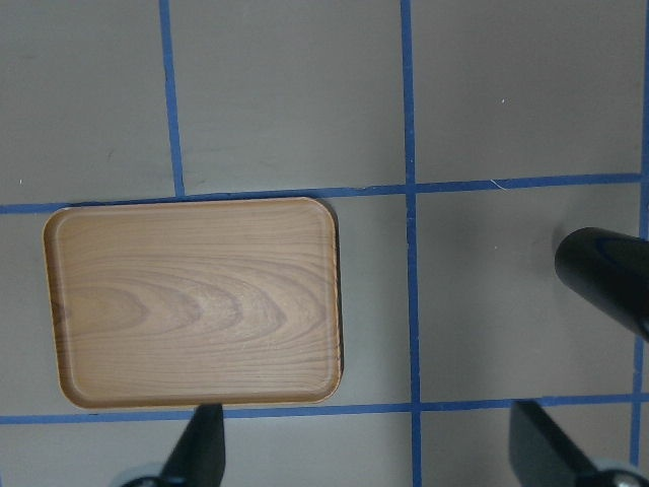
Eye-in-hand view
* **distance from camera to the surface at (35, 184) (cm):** 49.8
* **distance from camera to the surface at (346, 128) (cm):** 48.5
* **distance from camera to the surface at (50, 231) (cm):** 50.1
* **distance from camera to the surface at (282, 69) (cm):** 47.8
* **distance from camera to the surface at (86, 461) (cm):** 53.8
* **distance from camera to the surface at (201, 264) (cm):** 50.5
